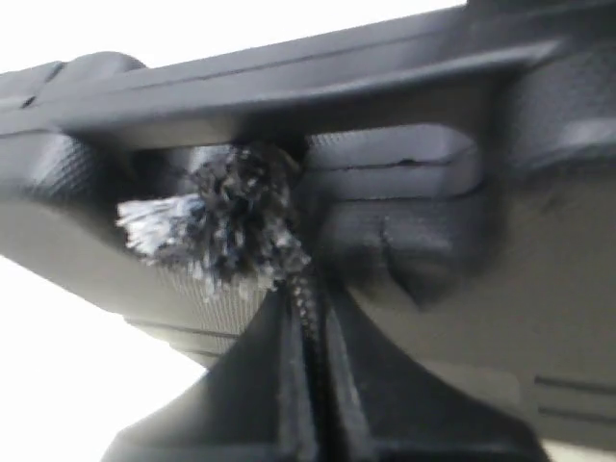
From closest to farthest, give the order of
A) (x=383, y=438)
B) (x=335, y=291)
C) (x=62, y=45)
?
1. (x=383, y=438)
2. (x=335, y=291)
3. (x=62, y=45)

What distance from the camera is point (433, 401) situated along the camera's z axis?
6.3 centimetres

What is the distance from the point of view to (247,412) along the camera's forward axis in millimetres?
61

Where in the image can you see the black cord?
[232, 226]

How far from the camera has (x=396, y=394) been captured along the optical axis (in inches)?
2.58

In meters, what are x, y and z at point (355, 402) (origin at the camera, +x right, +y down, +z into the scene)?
(0.007, 0.026, 0.063)

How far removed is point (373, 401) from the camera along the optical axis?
63 millimetres

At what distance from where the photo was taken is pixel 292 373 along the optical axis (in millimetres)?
75

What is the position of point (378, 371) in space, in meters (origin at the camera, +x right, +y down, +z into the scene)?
(0.011, 0.025, 0.073)

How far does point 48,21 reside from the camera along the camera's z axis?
391 millimetres

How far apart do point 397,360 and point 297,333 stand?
0.021 metres

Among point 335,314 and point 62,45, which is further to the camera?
point 62,45

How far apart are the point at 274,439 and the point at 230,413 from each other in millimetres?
10

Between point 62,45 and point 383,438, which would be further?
point 62,45

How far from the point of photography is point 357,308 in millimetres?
98

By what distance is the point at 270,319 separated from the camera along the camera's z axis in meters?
0.093
